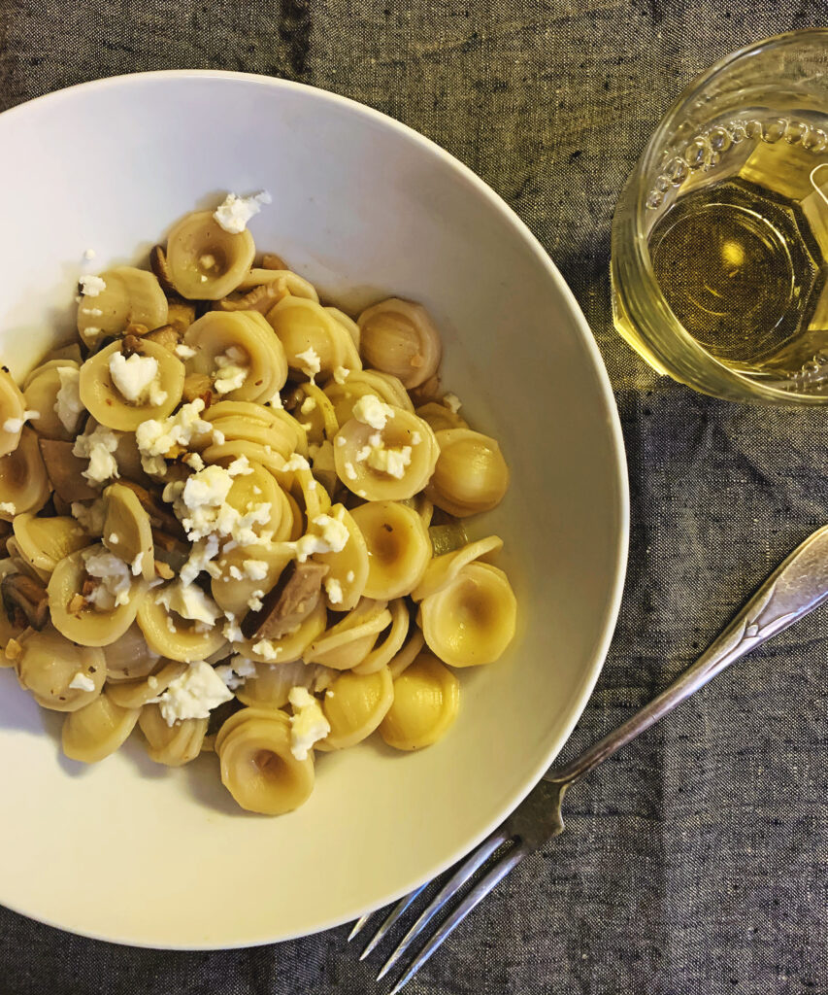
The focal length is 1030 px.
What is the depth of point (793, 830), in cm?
28.9
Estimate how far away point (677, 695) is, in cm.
28.0
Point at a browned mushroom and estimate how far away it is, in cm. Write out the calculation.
Position in the image: (286, 601)
Edge pixels: (250, 637), (324, 564)
Size in the image = sqrt((324 - 250)^2 + (637 - 564)^2) = 104 px
Real size: about 2.3 cm
Distance from the camera = focal length * real size / size in the image = 1030 * 2.3 / 104 = 22.8 cm
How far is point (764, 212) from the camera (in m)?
0.28
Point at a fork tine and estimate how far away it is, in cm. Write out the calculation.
Position in the image: (447, 895)
Edge pixels: (377, 978), (502, 829)
Size in the image = sqrt((502 - 377)^2 + (978 - 829)^2) = 194 px
Real size: about 5.2 cm
Distance from the camera = focal length * real size / size in the image = 1030 * 5.2 / 194 = 27.6 cm
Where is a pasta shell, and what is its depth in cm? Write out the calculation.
Position in the image: (388, 442)
Edge pixels: (336, 464), (439, 450)
Size in the image = sqrt((439 - 336)^2 + (464 - 450)^2) = 104 px
Real size: about 2.4 cm
Distance from the camera = focal length * real size / size in the image = 1030 * 2.4 / 104 = 23.8 cm
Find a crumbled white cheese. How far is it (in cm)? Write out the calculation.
Position in the image: (193, 694)
Edge pixels: (161, 710), (221, 679)
Size in the image = sqrt((221 - 161)^2 + (710 - 679)^2) = 68 px
Real size: about 1.6 cm
Distance from the camera = focal length * real size / size in the image = 1030 * 1.6 / 68 = 24.2 cm
